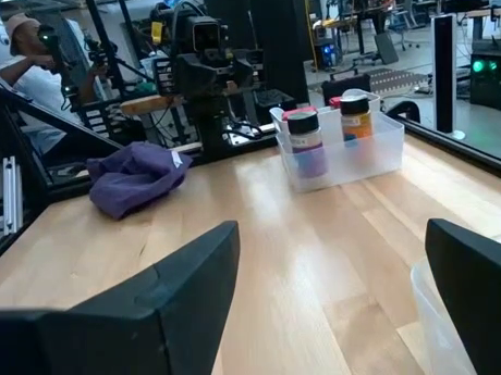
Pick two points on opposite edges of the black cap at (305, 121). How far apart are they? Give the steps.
True size ≈ 4.4 cm
Edges: (287, 125), (317, 120)
Size in pixels = √((317 − 287)² + (125 − 120)²) = 30 px
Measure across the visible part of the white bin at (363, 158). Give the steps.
True size ≈ 18.9 cm
Edges: (282, 159), (403, 132)
Size in pixels = √((403 − 282)² + (159 − 132)²) = 124 px
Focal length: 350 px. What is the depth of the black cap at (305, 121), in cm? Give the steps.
Distance from the camera = focal length × true size / size in pixels = 350 × 4.4 / 30 = 51.3 cm
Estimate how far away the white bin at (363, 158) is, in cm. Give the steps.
Distance from the camera = focal length × true size / size in pixels = 350 × 18.9 / 124 = 53.3 cm
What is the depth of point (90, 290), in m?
0.41
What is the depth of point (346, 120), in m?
0.57
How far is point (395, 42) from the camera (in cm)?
533.0
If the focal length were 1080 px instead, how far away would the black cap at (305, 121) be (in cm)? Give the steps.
Distance from the camera = focal length × true size / size in pixels = 1080 × 4.4 / 30 = 158.4 cm
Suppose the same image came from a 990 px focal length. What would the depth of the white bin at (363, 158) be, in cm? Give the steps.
Distance from the camera = focal length × true size / size in pixels = 990 × 18.9 / 124 = 150.9 cm
